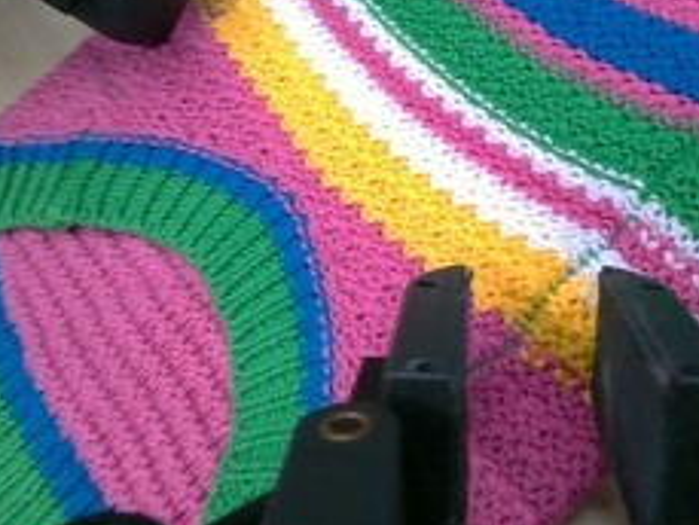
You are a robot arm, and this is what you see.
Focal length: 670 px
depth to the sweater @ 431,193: 12.9 cm
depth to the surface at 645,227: 9.4 cm
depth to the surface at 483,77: 13.6 cm
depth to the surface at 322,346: 10.9 cm
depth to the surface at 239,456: 10.9 cm
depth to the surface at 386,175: 13.6 cm
